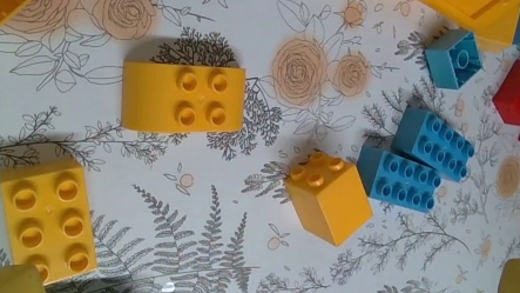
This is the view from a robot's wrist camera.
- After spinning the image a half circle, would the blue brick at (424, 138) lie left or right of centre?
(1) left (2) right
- 1
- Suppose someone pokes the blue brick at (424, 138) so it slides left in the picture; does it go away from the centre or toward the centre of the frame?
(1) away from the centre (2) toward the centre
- 2
